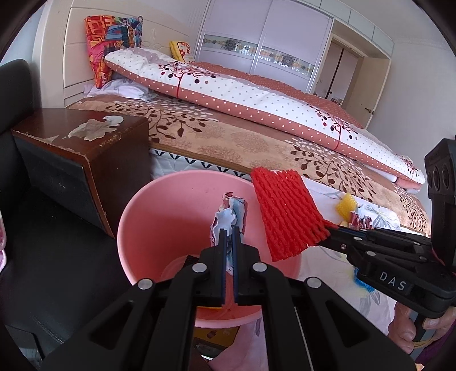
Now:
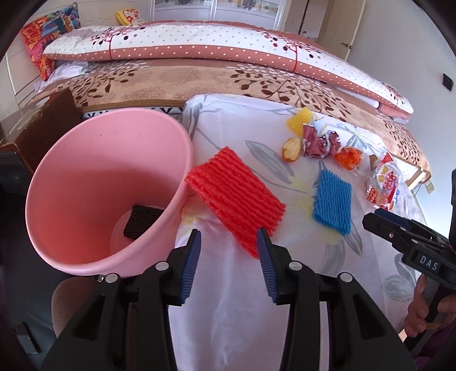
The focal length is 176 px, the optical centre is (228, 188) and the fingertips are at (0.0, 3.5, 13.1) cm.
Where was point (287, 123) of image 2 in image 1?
[337, 207]
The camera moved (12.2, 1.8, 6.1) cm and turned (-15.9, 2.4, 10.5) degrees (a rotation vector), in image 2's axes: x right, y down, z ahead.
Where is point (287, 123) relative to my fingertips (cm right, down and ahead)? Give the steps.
Match in image 1: (337, 207)
Lens distortion: too large to triangulate
Estimated depth ≈ 28.6 cm
Right of the camera ≈ 10.6 cm
Down from the camera ≈ -11.6 cm
Offset = (right, down, depth) - fingertips = (10.6, -11.6, 28.6) - (0.0, 3.5, 13.1) = (10.6, -15.1, 15.5) cm
If I closed now, would that point be between the fingertips? no
